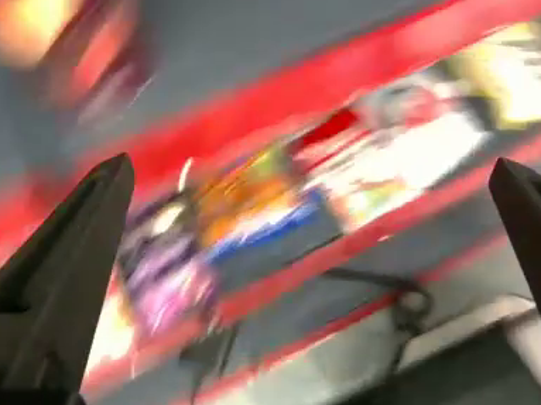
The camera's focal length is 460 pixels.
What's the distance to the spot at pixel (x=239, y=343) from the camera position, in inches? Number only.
40.4
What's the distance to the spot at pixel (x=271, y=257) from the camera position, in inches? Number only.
26.2
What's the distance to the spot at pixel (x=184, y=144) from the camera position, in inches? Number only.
11.4
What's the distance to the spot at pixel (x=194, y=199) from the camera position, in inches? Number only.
27.0
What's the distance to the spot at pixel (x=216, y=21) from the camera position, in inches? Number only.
12.4
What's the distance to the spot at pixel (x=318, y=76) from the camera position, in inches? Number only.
11.5
